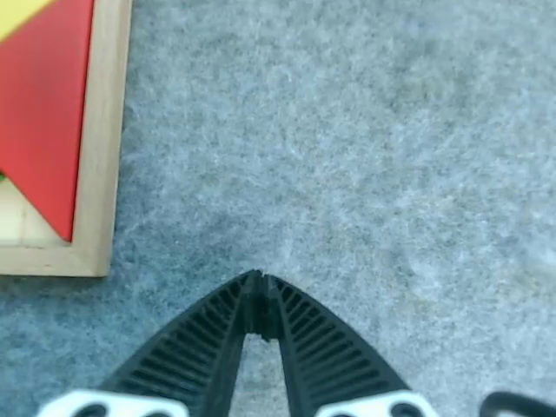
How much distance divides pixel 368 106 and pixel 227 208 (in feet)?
0.21

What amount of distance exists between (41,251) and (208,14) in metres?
0.10

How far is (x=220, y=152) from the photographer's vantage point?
0.14 metres

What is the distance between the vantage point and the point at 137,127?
0.469ft

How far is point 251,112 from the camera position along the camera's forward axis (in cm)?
14.5

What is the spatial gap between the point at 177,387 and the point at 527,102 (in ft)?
0.50

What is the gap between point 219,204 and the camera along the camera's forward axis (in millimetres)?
140

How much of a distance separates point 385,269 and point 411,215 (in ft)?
0.07

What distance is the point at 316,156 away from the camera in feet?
0.47

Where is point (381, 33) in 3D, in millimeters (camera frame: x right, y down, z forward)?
(36, -67, 150)

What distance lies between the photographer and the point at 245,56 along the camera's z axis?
14.8 cm

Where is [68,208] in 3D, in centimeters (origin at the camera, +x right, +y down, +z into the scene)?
(-7.3, 0.0, 12.9)

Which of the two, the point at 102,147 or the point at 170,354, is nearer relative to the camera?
the point at 170,354

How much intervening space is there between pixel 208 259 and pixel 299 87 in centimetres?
7.2

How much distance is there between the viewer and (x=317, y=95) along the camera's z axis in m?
0.15

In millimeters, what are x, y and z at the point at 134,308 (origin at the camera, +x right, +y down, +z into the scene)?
(-53, 34, 134)

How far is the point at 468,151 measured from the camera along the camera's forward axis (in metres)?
0.15

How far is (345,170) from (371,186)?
1.1 cm

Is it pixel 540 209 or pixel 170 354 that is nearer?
pixel 170 354

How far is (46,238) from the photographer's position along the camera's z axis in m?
0.13
